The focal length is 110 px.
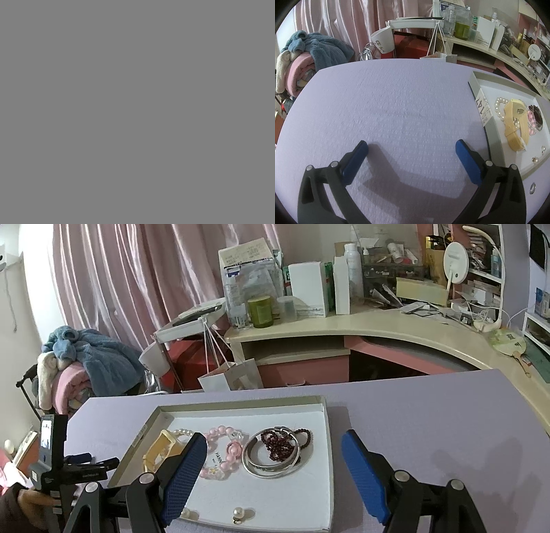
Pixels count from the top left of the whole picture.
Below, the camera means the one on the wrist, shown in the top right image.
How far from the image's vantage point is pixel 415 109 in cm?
14.6

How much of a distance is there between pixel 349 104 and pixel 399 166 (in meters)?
0.13

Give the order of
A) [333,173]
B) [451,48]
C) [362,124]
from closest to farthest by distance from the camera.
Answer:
1. [333,173]
2. [362,124]
3. [451,48]

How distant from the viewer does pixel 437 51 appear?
46.5 centimetres

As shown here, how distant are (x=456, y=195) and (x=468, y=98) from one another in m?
0.15

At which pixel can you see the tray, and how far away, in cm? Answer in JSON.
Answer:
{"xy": [475, 81], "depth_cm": 14.7}

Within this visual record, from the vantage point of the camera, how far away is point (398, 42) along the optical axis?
43.1cm

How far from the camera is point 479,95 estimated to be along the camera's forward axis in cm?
13.6

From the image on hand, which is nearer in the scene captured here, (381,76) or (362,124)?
(362,124)

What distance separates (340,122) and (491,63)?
78.0 cm

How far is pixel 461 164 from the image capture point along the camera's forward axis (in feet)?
0.33

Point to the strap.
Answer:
(516, 124)

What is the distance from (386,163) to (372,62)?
231mm

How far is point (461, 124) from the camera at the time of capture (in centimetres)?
13.1

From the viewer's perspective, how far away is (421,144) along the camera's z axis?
0.12 meters

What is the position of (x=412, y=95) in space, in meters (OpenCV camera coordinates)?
(0.001, -0.026, 0.161)

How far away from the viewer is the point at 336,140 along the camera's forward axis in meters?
0.12

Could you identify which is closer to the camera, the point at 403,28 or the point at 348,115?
the point at 348,115

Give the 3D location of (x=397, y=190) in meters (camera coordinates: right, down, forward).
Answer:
(-0.014, 0.080, 0.087)
